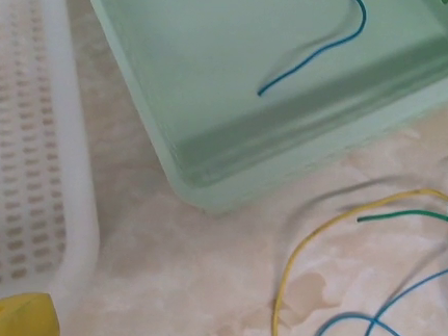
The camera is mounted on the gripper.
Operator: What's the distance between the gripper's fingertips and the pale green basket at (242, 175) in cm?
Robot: approx. 11.2 cm
